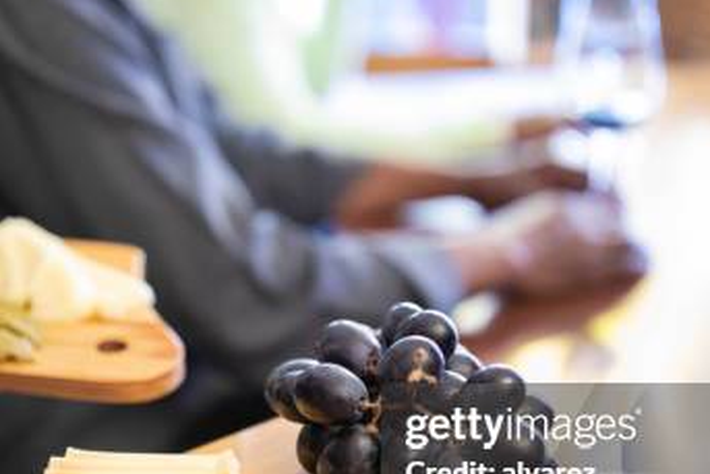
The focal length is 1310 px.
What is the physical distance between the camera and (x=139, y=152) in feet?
3.73

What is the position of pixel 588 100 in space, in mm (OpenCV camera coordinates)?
(290, -169, 1670)

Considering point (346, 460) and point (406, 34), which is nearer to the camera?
point (346, 460)

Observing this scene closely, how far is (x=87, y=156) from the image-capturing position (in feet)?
3.67

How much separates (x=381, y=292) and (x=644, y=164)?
59 cm

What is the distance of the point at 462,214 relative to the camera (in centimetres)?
175

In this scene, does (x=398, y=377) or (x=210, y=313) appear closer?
(x=398, y=377)

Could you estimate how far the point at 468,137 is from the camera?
73.1 inches

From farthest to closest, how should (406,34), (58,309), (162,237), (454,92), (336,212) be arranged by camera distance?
1. (406,34)
2. (454,92)
3. (336,212)
4. (162,237)
5. (58,309)

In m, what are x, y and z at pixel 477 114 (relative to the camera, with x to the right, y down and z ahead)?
(0.17, -0.17, 1.89)

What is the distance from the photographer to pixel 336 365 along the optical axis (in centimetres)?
59

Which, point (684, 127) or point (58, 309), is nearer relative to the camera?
point (58, 309)

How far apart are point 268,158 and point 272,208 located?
0.21 feet

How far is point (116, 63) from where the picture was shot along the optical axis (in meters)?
1.17

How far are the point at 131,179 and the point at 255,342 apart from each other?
0.61ft

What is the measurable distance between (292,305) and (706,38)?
1355 mm

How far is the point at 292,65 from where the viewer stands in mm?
2093

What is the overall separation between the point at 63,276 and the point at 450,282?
555mm

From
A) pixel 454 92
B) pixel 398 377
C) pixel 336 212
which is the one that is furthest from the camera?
pixel 454 92

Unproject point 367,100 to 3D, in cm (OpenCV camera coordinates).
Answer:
(2, -22, 210)

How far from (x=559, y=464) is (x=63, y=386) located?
29 cm

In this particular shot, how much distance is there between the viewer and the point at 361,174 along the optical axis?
5.59 ft

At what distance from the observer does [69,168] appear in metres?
1.11
